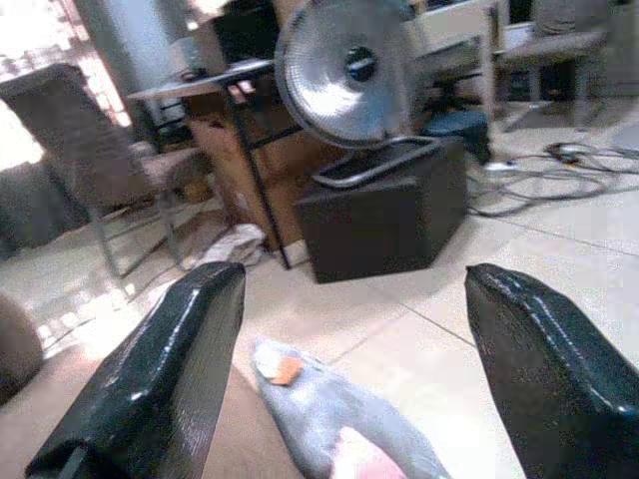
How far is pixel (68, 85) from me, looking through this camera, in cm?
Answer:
~121.7 centimeters
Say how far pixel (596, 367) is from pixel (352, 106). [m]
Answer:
~1.127 meters
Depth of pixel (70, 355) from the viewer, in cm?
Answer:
~69.4 centimeters
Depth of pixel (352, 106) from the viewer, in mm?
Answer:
~1121 millimeters
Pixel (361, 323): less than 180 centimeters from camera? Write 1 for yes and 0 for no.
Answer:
1
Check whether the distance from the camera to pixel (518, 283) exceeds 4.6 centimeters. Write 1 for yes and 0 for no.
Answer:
1
